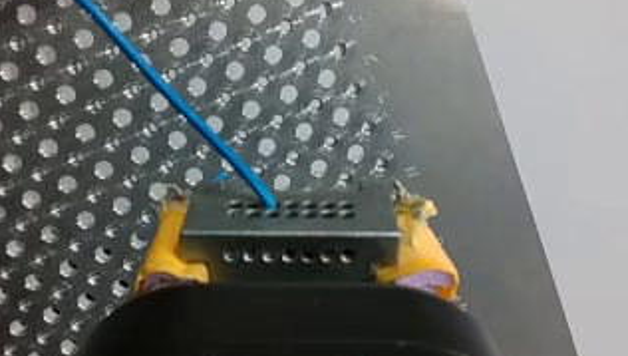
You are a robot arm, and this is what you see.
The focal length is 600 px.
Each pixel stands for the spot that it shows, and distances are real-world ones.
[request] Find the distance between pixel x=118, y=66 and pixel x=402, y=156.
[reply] ~6.3 inches
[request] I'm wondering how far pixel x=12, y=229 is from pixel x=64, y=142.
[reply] ~2.3 inches
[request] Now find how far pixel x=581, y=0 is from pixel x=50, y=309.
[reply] ~13.7 inches
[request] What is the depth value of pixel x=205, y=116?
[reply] ~12.7 inches
